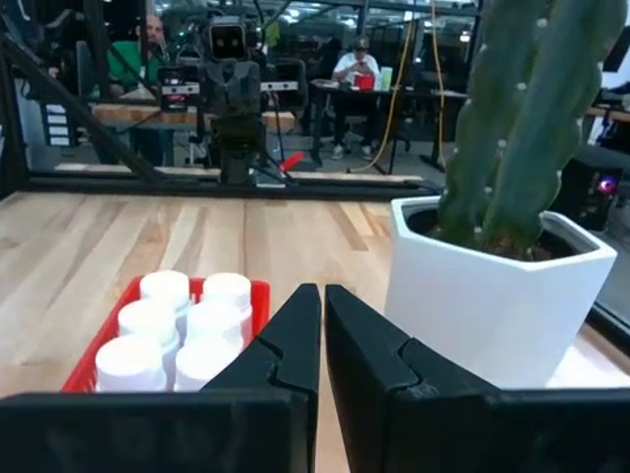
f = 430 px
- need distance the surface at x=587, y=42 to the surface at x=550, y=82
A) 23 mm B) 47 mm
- A)
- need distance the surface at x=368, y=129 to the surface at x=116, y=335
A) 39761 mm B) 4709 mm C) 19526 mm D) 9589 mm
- B)
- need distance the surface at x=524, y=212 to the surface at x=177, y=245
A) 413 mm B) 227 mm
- A)
